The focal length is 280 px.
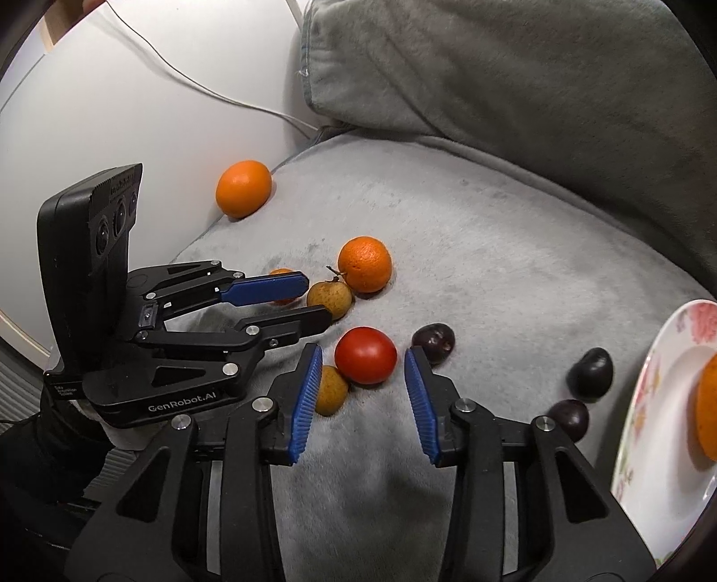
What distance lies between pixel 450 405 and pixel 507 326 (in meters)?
0.09

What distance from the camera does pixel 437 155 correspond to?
0.26 meters

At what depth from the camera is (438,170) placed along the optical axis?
0.792ft

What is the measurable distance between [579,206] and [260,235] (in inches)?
11.89

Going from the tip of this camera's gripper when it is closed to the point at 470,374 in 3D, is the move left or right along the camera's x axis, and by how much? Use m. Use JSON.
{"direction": "right", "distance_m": 0.058}

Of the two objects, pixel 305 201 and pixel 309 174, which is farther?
pixel 309 174

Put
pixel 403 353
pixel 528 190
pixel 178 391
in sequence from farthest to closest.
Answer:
pixel 528 190
pixel 403 353
pixel 178 391

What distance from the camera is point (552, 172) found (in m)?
0.18

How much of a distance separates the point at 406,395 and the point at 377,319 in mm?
53

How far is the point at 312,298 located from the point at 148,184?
27.8cm

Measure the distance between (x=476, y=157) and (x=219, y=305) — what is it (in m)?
0.28

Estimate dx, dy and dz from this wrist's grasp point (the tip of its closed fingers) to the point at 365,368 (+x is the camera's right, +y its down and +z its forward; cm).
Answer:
(0.2, 0.7, 0.6)

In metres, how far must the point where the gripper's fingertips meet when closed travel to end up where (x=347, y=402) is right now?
0.04

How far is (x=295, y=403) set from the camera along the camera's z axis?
3.19 inches

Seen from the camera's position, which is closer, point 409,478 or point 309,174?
point 409,478

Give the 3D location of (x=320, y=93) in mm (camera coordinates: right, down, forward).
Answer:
(-49, -233, 280)

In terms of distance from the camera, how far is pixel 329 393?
13.4 cm

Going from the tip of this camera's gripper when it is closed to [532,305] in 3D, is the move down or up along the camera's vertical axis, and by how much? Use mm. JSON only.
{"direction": "up", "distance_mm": 23}

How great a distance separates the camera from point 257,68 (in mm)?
265

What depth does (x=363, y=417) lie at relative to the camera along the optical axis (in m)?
0.14

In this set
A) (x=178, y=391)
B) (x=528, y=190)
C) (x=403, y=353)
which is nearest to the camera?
(x=178, y=391)

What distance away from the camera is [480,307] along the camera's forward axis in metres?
0.15

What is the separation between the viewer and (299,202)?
282 millimetres

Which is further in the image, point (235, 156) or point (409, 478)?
point (235, 156)

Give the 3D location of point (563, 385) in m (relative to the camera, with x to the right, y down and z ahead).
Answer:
(0.108, 0.055, 0.109)

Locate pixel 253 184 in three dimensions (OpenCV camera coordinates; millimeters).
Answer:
(-122, -113, 287)

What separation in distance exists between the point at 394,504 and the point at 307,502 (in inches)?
1.84
